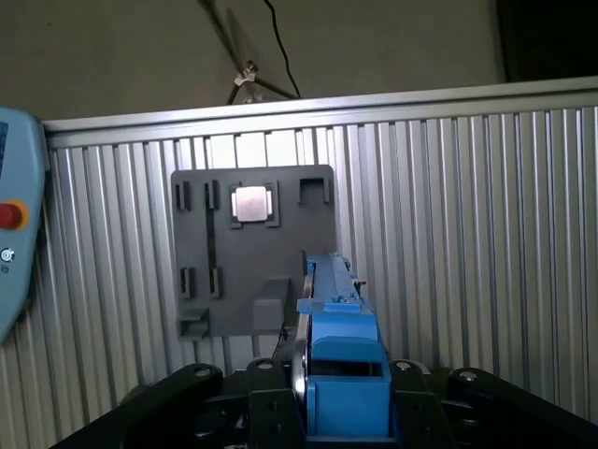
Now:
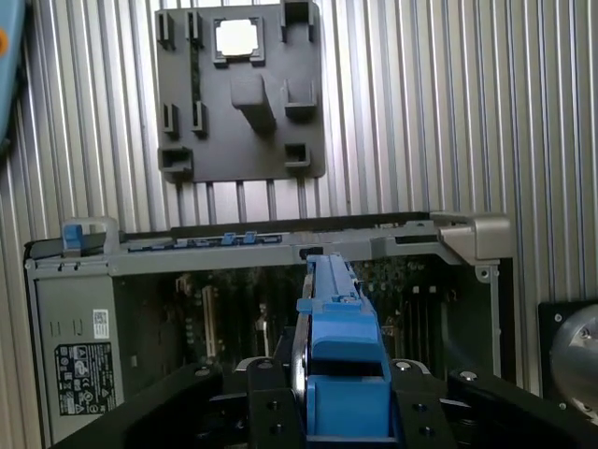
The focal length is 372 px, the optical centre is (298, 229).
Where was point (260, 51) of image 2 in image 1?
[275, 216]
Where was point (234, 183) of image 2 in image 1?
[249, 337]
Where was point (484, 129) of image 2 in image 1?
[492, 287]
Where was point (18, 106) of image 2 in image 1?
[37, 261]
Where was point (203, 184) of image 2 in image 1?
[219, 337]
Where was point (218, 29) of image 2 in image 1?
[233, 195]
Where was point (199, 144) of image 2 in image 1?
[215, 302]
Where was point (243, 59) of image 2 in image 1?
[258, 222]
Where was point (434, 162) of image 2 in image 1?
[443, 318]
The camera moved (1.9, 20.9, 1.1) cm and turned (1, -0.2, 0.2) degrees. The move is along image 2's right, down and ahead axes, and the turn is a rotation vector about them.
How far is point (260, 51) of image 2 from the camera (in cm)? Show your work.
In image 1: (275, 216)
Lens distortion: small
Corrected for the turn = (275, 216) rotated by (-1, 0.2, -0.2) degrees = (276, 223)
Shift in y = 223 - 51 = 172 px
Pixels from centre = 223 - 229 = -6 px
Depth = (focal length · move down - pixels from centre · move ahead) / shift = (372 · 20.9 - (-6) · 1.1) / 172 = (7774.8 - (-6.6)) / 172 = 7781.4 / 172 = 45.2 cm
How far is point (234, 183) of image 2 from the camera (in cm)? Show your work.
In image 1: (249, 337)
Lens distortion: small
Corrected for the turn = (249, 337) rotated by (-1, 0.2, -0.2) degrees = (250, 344)
Shift in y = 344 - 183 = 161 px
Pixels from centre = 344 - 229 = 115 px
Depth = (focal length · move down - pixels from centre · move ahead) / shift = (372 · 20.9 - 115 · 1.1) / 161 = (7774.8 - 126.5) / 161 = 7648.3 / 161 = 47.5 cm
